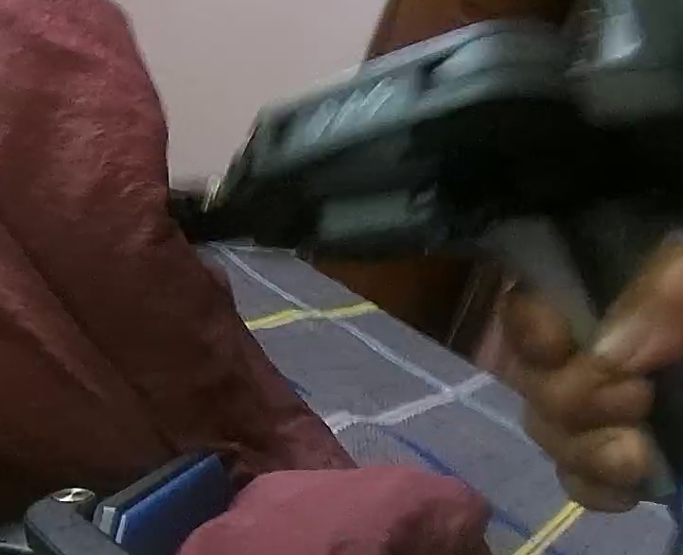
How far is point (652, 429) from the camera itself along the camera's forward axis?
18.0 cm

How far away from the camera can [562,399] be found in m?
0.182

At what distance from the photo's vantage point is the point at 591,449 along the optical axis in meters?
0.182

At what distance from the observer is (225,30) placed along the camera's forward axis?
29.04 inches

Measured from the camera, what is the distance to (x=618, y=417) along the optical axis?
0.177 meters

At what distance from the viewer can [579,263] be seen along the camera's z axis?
0.187 metres
